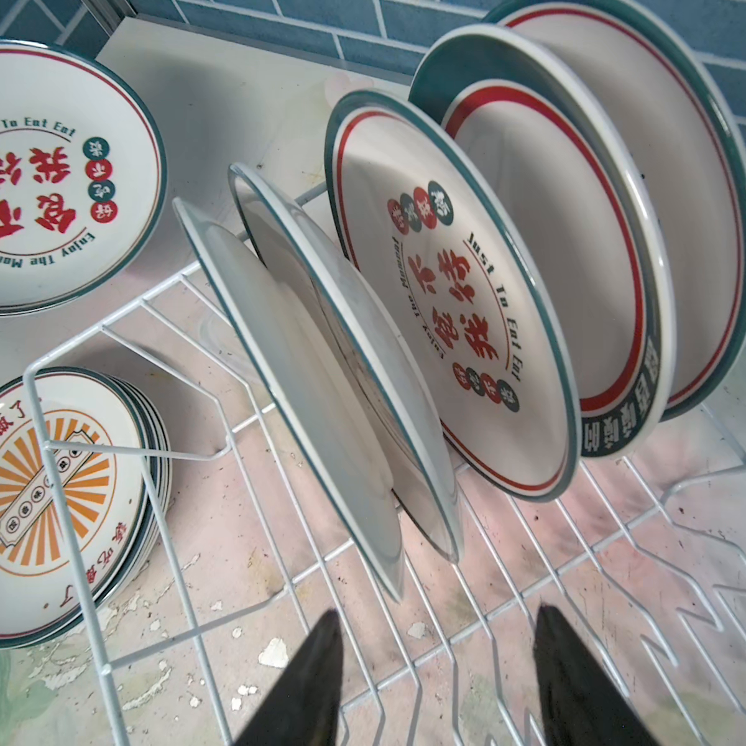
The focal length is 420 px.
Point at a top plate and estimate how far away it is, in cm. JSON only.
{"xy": [426, 229], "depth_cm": 18.0}
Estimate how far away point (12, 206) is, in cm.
30.5
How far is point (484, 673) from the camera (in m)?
0.271
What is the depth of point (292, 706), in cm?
6.7
